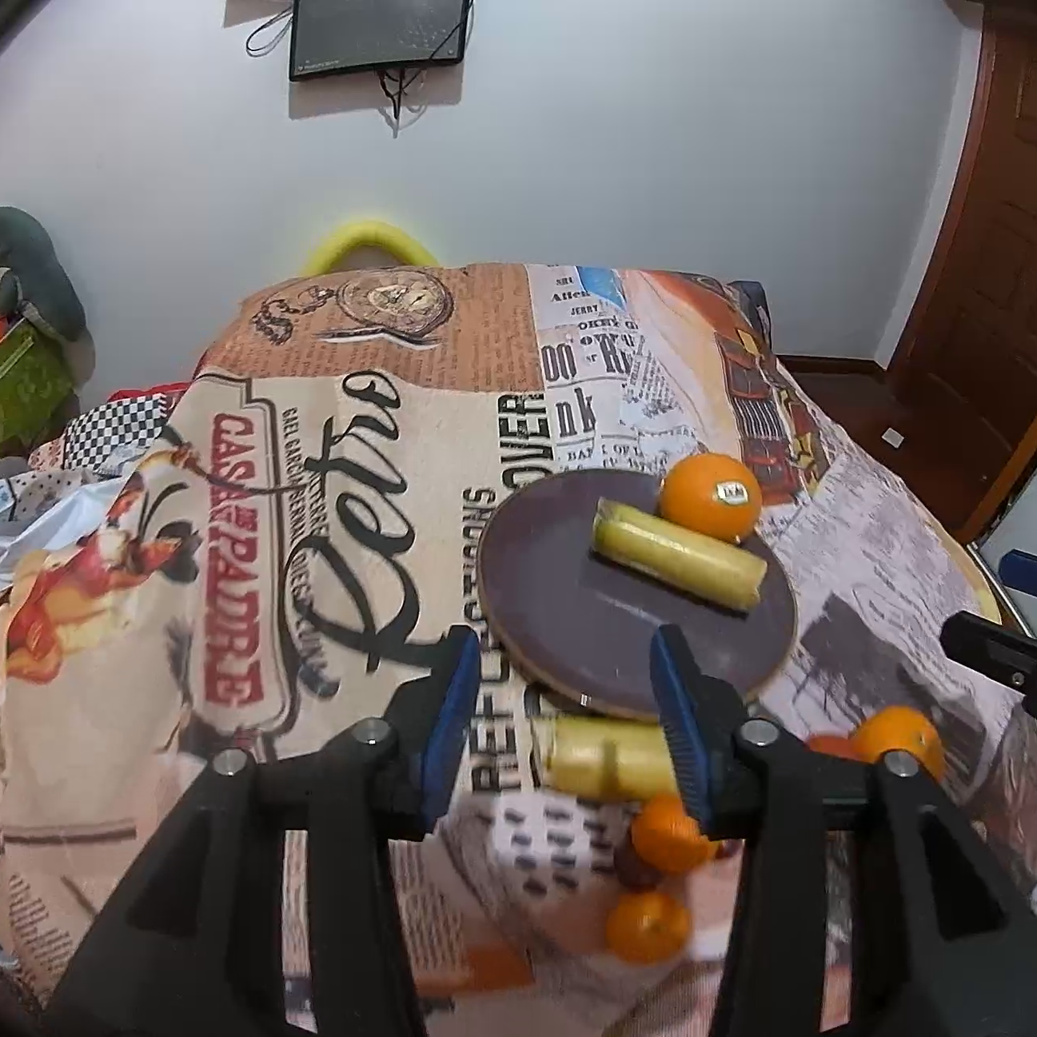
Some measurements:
the orange seen at 711,493_width (cm): 7
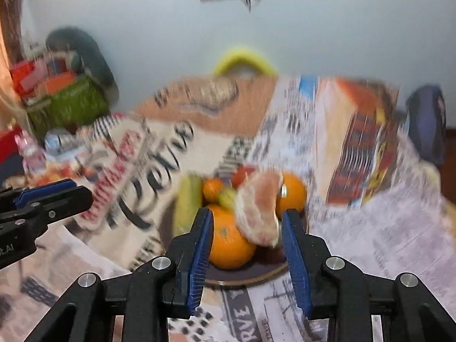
the peeled pomelo segment_width (cm): 4
